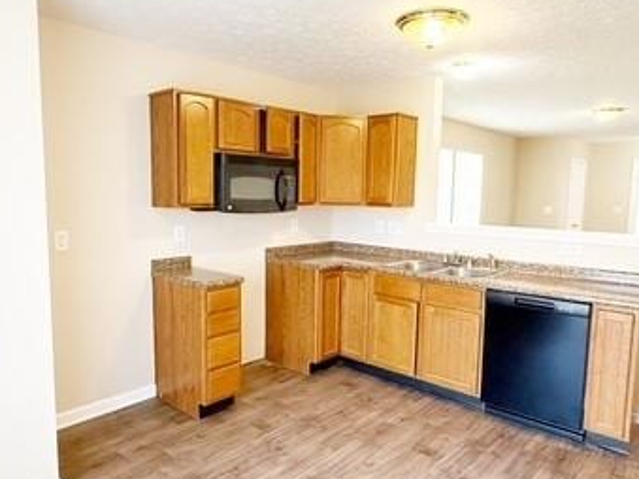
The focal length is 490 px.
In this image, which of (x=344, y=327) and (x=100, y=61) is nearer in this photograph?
(x=100, y=61)

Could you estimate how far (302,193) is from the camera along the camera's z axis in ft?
13.6

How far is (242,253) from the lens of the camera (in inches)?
161

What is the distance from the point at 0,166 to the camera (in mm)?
2116

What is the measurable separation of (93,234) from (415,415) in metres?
2.49

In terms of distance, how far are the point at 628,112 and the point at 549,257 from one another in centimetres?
328

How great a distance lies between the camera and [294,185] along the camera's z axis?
158 inches

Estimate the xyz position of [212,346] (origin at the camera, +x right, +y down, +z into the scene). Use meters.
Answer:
(-0.71, 0.71, 3.19)

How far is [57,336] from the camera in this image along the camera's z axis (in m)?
3.03

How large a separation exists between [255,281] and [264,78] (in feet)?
5.75

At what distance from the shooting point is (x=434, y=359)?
3.59 m

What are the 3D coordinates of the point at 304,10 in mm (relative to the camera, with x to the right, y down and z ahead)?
(-87, -1271, 2715)

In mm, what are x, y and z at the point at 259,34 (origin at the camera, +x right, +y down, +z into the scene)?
(-391, -1311, 3131)

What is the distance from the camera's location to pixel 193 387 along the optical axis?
3218 mm

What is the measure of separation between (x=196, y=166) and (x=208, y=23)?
0.89m

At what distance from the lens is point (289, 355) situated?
4122 mm

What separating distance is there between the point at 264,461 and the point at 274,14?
253 cm

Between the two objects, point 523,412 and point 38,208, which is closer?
point 38,208

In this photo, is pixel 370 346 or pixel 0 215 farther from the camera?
pixel 370 346

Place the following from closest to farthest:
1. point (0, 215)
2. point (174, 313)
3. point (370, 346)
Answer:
point (0, 215), point (174, 313), point (370, 346)

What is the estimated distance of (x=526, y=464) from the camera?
2.77 meters

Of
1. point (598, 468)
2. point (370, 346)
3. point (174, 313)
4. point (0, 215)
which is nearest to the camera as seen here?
point (0, 215)

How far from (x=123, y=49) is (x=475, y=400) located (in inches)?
135
